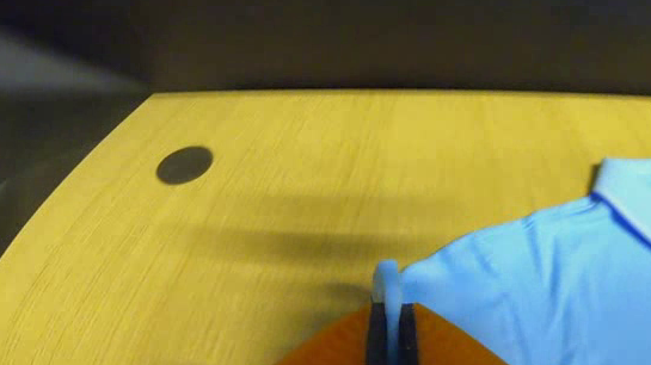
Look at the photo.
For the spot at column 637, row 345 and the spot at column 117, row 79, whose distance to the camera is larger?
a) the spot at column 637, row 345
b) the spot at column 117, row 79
b) the spot at column 117, row 79
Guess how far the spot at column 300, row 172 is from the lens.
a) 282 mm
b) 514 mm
a) 282 mm
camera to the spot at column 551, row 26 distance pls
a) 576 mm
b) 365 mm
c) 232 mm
c) 232 mm
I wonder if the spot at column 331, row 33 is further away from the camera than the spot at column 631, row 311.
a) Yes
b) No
a) Yes
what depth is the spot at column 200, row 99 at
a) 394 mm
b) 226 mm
a) 394 mm
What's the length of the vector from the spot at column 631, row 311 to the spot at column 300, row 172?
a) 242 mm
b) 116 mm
a) 242 mm
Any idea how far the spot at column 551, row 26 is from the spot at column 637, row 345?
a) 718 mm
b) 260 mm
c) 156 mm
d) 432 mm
b) 260 mm
